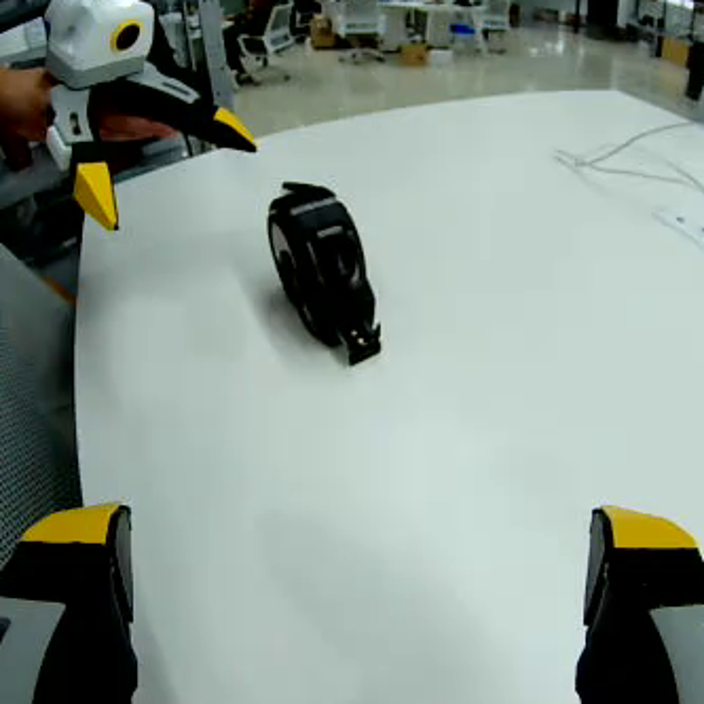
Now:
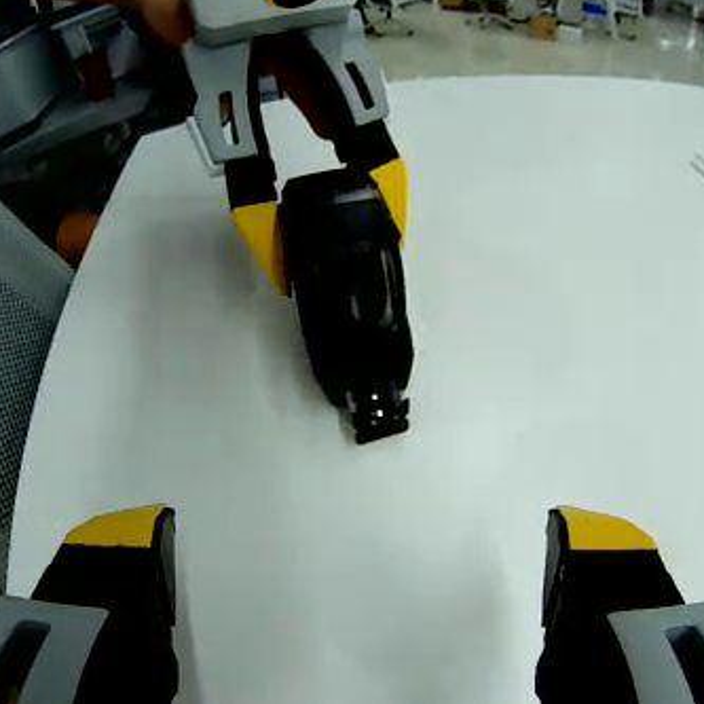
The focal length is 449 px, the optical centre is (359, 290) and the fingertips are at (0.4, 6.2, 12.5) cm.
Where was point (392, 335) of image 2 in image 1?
[359, 289]
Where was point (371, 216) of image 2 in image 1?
[338, 211]
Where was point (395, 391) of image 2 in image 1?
[368, 326]
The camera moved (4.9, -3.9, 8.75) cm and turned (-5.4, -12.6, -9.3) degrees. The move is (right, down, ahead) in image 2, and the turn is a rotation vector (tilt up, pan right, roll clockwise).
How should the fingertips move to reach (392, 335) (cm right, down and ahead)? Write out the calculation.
Match in image 1: (359, 289)
Lens distortion: small
With the camera's turn undone = (359, 289) rotated by (5.4, 12.6, 9.3) degrees = (463, 254)
Parallax in y = 254 - 335 = -81 px
Pixels from centre = 254 - 290 = -36 px
Depth = (focal length × move down - pixels from centre × move ahead) / parallax = (449 × (-3.9) - (-36) × 8.75) / (-81) = (-1751.1 - (-315)) / (-81) = -1436.1 / (-81) = 17.7 cm
Right of the camera = (x - centre x) × depth / focal length = (392 - 359) × 17.7 / 449 = 1.3 cm
Down from the camera = (y - centre y) × depth / focal length = (335 - 290) × 17.7 / 449 = 1.8 cm
Offset = (right, down, depth) - fingertips = (1.3, 1.8, 17.7) - (0.4, 6.2, 12.5) = (0.9, -4.4, 5.2) cm
Is that point where the fingertips would close? no
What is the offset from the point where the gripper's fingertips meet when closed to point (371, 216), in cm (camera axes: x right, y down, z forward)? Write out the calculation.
Match in image 1: (338, 211)
Lens distortion: small
With the camera's turn undone = (338, 211) rotated by (5.4, 12.6, 9.3) degrees = (455, 170)
Parallax in x = 455 - 371 = 84 px
Pixels from centre = 455 - 359 = 96 px
Depth = (focal length × move right - pixels from centre × move ahead) / parallax = (449 × 4.9 - 96 × 8.75) / 84 = (2200.1 - 840) / 84 = 1360.1 / 84 = 16.2 cm
Right of the camera = (x - centre x) × depth / focal length = (371 - 359) × 16.2 / 449 = 0.4 cm
Down from the camera = (y - centre y) × depth / focal length = (216 - 290) × 16.2 / 449 = -2.7 cm
Offset = (right, down, depth) - fingertips = (0.4, -2.7, 16.2) - (0.4, 6.2, 12.5) = (0.0, -8.9, 3.7) cm
Is that point where the fingertips would close? no
